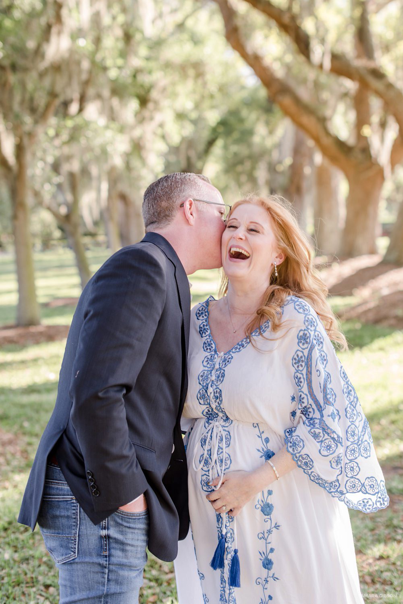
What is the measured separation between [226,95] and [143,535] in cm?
2721

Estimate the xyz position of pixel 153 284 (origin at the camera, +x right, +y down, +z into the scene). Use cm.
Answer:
(-19, -7, 220)

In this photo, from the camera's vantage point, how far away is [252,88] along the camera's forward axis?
1217 inches

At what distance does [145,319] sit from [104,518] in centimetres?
79

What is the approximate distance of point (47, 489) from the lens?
2.29 metres

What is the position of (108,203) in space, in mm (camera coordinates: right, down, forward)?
(-3935, -4139, 23391)

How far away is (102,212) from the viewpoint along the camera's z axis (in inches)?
1173

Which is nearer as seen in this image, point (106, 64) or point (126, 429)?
point (126, 429)

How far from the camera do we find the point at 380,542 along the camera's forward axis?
462 cm

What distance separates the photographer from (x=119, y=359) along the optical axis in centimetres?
207

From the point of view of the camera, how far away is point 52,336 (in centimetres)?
1419

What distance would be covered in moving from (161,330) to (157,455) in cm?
54

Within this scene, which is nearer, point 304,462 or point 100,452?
point 100,452

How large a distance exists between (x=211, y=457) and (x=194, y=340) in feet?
2.05

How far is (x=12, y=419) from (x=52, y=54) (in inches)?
335

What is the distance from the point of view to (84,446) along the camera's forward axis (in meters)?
2.06

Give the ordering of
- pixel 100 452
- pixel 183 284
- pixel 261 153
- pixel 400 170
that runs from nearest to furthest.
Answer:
pixel 100 452 < pixel 183 284 < pixel 261 153 < pixel 400 170

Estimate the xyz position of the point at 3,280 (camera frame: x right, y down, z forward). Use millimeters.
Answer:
(-12196, -1330, 34219)

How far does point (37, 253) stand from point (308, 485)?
56.8 metres

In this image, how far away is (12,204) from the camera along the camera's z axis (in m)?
14.5

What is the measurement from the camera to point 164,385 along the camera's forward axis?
2.38m

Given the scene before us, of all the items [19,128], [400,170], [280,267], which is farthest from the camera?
[400,170]

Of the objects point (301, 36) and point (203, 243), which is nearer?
point (203, 243)
